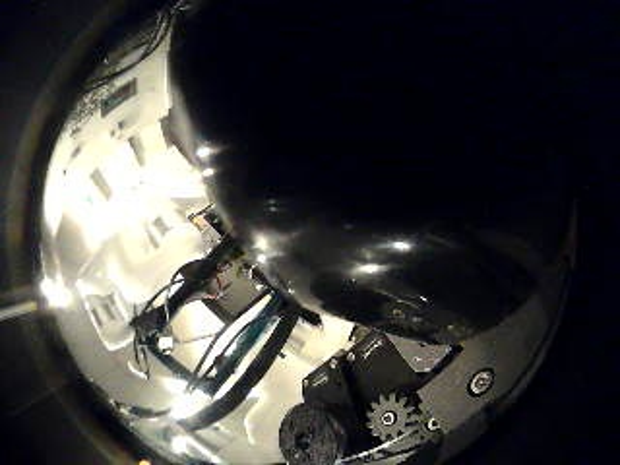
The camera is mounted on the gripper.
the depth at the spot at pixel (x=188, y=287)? 22.9 cm
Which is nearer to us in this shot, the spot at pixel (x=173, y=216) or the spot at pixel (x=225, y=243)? the spot at pixel (x=173, y=216)
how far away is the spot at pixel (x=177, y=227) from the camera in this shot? 22.3 cm
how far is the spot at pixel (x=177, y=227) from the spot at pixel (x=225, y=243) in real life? 11.1 cm
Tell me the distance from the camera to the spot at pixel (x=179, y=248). 21.6 cm
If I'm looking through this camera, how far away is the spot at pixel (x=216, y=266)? 27.9 cm
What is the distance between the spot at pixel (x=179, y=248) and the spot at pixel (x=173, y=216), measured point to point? 7.4 cm
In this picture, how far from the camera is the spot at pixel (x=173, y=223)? 22.6 cm
